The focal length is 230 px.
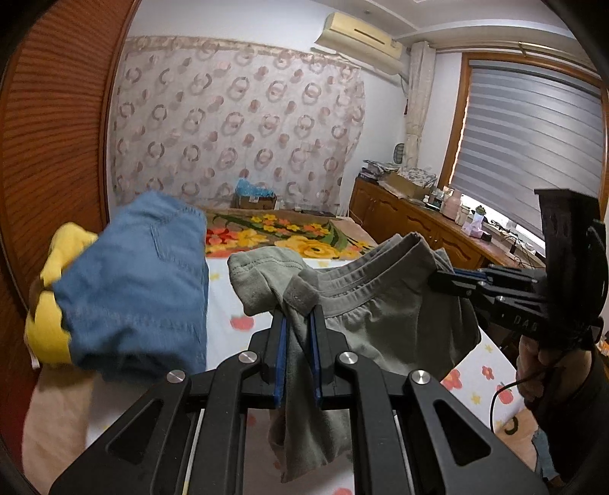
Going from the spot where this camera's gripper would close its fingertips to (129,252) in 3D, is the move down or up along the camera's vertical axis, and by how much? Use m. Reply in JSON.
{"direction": "up", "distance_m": 0.040}

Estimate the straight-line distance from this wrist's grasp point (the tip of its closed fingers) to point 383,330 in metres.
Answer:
0.071

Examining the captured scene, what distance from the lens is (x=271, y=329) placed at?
9.9 centimetres

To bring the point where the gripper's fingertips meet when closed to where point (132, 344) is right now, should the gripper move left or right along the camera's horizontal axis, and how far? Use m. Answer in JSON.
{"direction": "left", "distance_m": 0.133}

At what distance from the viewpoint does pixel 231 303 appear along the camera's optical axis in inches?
13.51

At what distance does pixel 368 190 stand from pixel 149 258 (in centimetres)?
217.8

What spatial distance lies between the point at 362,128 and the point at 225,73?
1.388 meters

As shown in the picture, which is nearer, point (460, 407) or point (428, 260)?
point (460, 407)

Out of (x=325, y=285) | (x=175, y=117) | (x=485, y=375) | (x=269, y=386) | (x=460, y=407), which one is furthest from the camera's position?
(x=175, y=117)

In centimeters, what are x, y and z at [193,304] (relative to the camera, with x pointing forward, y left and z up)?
(23.2, 11.1, -5.1)

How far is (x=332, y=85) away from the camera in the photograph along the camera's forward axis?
5.690 feet

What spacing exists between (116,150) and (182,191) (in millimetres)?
760

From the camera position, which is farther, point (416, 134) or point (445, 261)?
point (416, 134)

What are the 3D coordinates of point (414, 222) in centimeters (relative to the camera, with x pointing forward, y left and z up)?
(164.5, -88.9, 26.0)

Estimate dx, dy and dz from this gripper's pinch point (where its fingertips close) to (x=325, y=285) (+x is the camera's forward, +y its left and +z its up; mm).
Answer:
(23, -18, 16)

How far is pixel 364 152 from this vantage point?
7.165ft

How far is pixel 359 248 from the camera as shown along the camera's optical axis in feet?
4.289

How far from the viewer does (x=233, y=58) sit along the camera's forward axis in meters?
1.382

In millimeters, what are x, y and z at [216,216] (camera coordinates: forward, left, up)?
(1277, 465, 229)

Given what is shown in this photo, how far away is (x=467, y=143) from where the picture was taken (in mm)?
1496

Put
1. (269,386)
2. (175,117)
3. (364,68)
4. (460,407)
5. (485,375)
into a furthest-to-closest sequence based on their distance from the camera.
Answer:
(364,68), (175,117), (485,375), (269,386), (460,407)

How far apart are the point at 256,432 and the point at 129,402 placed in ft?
0.459

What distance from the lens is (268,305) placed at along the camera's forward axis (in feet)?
0.389

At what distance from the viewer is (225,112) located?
162.8cm

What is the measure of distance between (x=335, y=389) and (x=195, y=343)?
6.98 inches

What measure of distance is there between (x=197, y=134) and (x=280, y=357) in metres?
2.055
